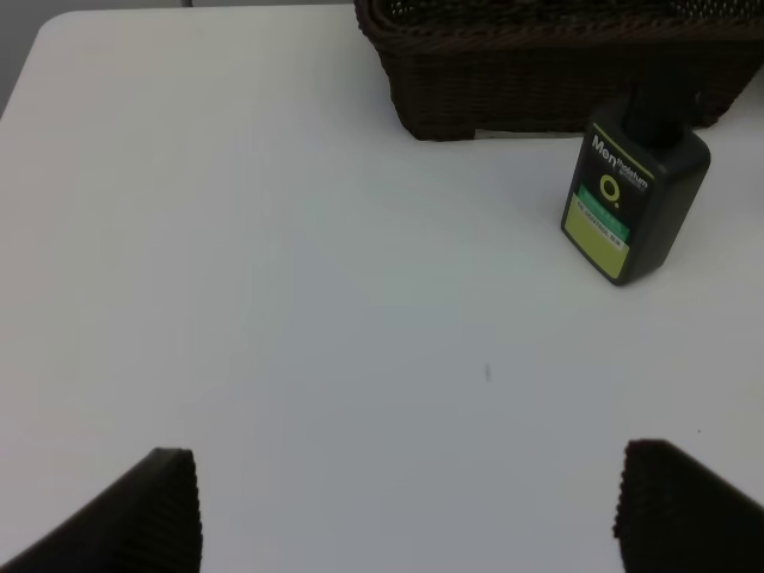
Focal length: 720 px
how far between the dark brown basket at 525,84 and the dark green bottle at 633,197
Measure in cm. 13.2 centimetres.
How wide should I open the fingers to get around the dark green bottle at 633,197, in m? 0.065 metres.
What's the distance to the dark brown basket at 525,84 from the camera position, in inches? 18.7 inches.
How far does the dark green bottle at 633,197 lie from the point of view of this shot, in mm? 383 millimetres.
